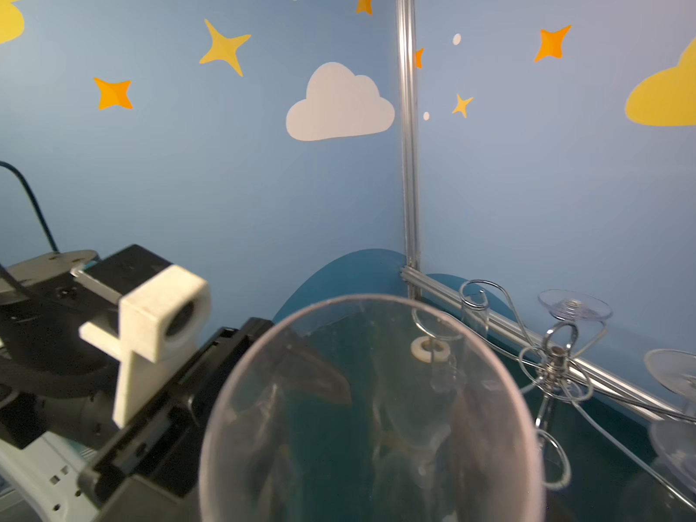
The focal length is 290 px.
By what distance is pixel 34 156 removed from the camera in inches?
19.30

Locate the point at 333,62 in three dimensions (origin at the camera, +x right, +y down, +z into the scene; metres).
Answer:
(-0.033, -0.445, 0.671)

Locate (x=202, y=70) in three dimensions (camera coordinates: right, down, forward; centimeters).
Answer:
(-28.1, -34.8, 55.7)

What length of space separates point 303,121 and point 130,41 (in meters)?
0.330

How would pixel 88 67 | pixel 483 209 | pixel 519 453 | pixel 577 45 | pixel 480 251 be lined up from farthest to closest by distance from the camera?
pixel 480 251 → pixel 483 209 → pixel 88 67 → pixel 577 45 → pixel 519 453

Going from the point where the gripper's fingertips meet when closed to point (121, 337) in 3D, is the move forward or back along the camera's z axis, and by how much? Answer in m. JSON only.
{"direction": "forward", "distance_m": 0.044}

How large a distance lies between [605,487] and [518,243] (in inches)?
26.69

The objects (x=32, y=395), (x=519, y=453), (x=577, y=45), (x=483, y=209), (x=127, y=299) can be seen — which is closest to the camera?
(x=519, y=453)

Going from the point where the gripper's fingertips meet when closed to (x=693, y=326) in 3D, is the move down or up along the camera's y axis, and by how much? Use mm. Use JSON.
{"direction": "down", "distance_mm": 53}

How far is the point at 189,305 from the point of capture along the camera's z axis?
142 mm

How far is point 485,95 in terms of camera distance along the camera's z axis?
603 mm

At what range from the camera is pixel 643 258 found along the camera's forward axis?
0.462m

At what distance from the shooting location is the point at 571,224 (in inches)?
21.19

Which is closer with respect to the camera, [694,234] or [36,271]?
[36,271]

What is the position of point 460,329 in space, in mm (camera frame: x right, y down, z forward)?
(30, 16, 76)

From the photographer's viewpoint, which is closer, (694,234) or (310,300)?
(694,234)

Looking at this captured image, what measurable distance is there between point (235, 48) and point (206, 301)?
613mm

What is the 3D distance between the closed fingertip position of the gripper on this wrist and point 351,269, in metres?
0.778

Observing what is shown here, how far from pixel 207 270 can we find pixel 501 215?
683 millimetres

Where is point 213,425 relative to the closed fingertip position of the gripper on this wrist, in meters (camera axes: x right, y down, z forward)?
(-0.033, -0.009, -0.028)

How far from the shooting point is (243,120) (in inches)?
24.34

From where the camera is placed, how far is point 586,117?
1.520ft

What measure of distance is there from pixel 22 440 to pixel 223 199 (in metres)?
0.492

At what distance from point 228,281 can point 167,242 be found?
0.149 m

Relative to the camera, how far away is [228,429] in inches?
2.71

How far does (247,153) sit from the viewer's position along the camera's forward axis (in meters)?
0.642

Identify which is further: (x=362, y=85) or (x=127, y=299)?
(x=362, y=85)
